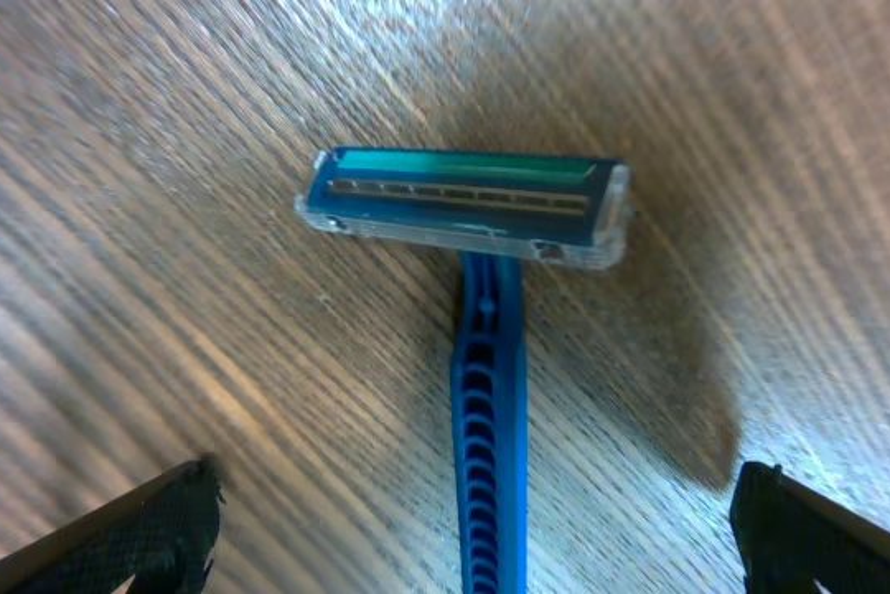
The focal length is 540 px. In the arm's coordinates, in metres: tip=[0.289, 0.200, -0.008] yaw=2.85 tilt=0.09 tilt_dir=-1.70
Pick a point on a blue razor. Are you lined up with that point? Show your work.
Blue razor: at (501, 207)
Going straight down, the gripper lands at: (473, 488)
Offset right in the picture ≈ 0.003 m
Offset up in the picture ≈ 0.053 m
Picture right, in the arm's axes = (cos(yaw), sin(yaw)) = (cos(2.85), sin(2.85)) = (-0.958, 0.287)
Picture up, in the arm's axes = (-sin(yaw), cos(yaw)) = (-0.287, -0.958)
Move = offset right × picture right + offset up × picture up = 0.003 × (-0.958, 0.287) + 0.053 × (-0.287, -0.958) = (-0.018, -0.050) m
New position = tip + move = (0.289, 0.200) + (-0.018, -0.050) = (0.271, 0.150) m
Length of the move = √((-0.018)² + (-0.050)²) = 0.053 m
Lined up (within 0.02 m)? 0.053 ≥ 0.02, so no
